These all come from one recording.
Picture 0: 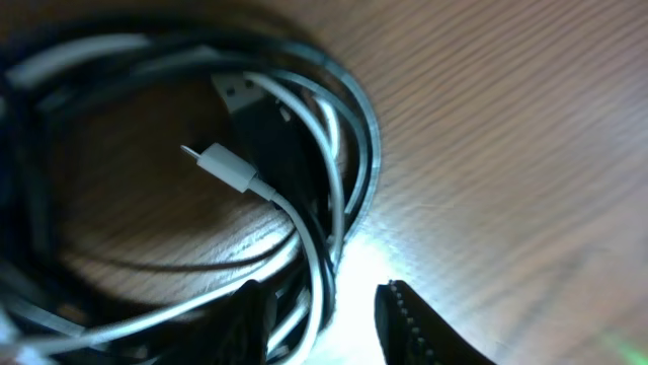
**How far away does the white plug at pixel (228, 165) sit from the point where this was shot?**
Its depth is about 10.0 centimetres.

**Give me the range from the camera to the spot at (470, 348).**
The depth is 6.0 centimetres.

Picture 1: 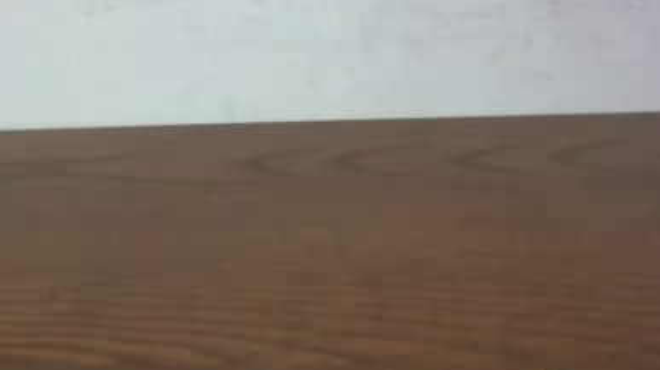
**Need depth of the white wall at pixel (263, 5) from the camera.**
It's roughly 56.0 centimetres from the lens.

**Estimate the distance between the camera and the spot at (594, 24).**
Estimated at 60.4 centimetres.

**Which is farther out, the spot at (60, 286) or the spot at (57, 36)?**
The spot at (57, 36), I'd say.

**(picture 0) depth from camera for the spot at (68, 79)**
Its depth is about 9.0 centimetres.

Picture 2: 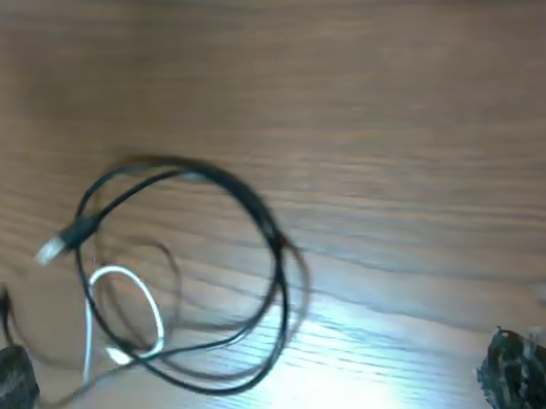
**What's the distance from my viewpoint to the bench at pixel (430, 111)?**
I'd estimate 25.4 centimetres.

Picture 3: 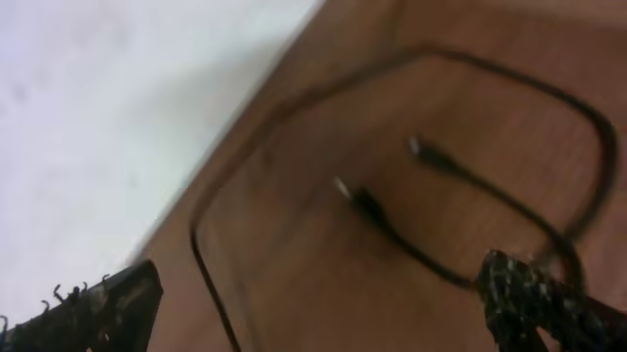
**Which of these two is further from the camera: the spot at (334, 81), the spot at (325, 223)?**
That's the spot at (334, 81).

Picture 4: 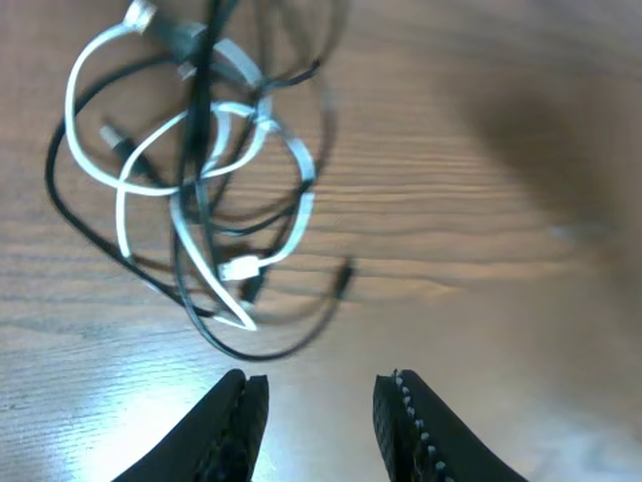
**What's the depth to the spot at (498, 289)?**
That's 38.5 centimetres.

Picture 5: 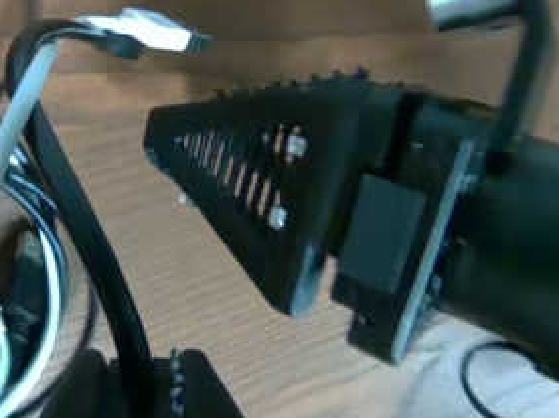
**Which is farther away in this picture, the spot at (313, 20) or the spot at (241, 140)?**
The spot at (313, 20) is farther.

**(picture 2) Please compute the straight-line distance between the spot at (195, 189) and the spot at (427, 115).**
Close to 15.3 centimetres.

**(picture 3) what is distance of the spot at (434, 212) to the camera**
19.1 centimetres or so.

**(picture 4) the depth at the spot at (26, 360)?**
Depth: 25.2 centimetres.

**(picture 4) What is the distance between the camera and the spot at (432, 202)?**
I'd estimate 35.3 centimetres.

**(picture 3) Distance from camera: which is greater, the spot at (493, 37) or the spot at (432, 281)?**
The spot at (493, 37) lies farther out.

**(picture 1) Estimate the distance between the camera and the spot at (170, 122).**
Approximately 60.9 centimetres.

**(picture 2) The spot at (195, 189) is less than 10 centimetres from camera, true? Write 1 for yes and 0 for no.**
0

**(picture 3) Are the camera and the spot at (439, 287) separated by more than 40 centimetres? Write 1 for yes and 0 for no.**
0

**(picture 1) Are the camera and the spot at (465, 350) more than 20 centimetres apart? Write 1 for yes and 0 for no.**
1

